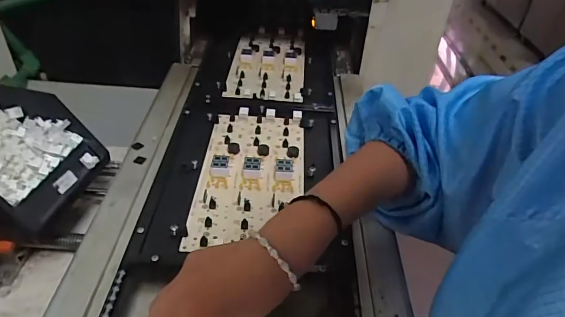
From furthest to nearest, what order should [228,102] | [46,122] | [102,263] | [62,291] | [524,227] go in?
1. [228,102]
2. [46,122]
3. [102,263]
4. [62,291]
5. [524,227]

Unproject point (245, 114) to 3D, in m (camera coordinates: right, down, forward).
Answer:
(-0.056, -0.067, 0.627)

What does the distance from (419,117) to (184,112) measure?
36.2 cm

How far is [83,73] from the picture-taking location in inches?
33.84

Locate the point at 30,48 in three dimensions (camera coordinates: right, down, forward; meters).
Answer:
(-0.492, -0.214, 0.806)

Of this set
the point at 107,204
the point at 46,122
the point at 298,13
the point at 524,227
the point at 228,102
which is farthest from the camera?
the point at 298,13

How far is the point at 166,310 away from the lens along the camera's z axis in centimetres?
30.6

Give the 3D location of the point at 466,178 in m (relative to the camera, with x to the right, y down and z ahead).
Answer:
(0.158, 0.018, 0.354)

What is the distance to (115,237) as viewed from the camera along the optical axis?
1.430ft

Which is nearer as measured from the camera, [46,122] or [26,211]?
[26,211]

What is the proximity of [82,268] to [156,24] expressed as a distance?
1.639ft

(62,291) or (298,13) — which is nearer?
(62,291)

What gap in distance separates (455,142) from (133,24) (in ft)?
2.044

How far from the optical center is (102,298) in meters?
0.390

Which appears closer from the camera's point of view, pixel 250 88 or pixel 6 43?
pixel 250 88

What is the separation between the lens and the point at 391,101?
1.285ft

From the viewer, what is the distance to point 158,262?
41.9cm

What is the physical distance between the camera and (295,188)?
0.517 meters

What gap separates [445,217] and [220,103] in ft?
1.246

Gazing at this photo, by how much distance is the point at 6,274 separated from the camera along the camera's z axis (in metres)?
0.515

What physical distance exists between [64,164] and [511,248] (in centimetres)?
48.5

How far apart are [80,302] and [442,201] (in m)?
0.344

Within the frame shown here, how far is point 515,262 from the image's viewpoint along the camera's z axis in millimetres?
286
